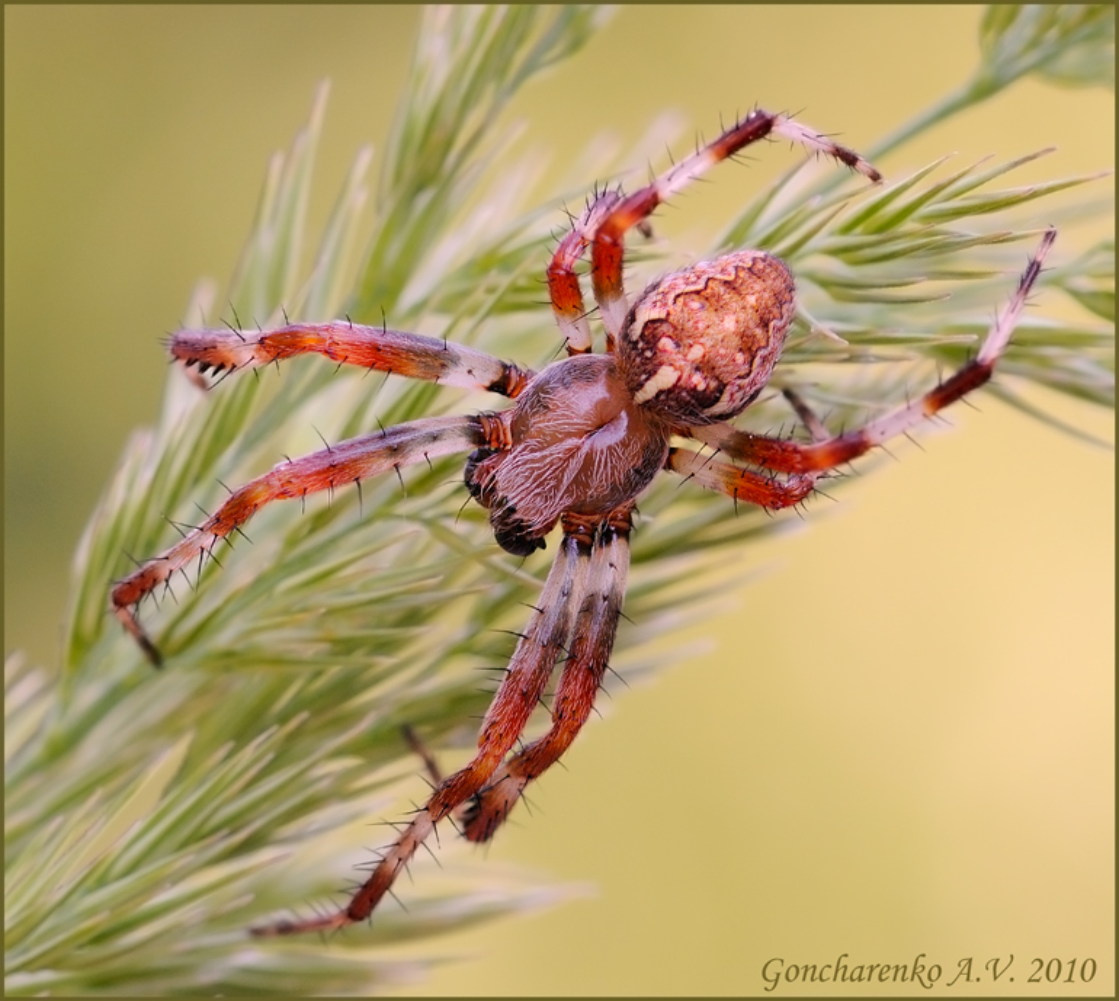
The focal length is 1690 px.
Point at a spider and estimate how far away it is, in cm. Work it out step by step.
Location: (570, 458)
Edges: (257, 930), (875, 175)
Size in the image = sqrt((875 - 257)^2 + (930 - 175)^2) = 976 px
Actual size: about 2.0 cm
Distance from the camera = focal length * actual size / size in the image = 1690 * 2.0 / 976 = 3.5 cm
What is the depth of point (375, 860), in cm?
3.4
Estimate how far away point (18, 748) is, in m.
0.033
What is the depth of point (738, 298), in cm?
3.3
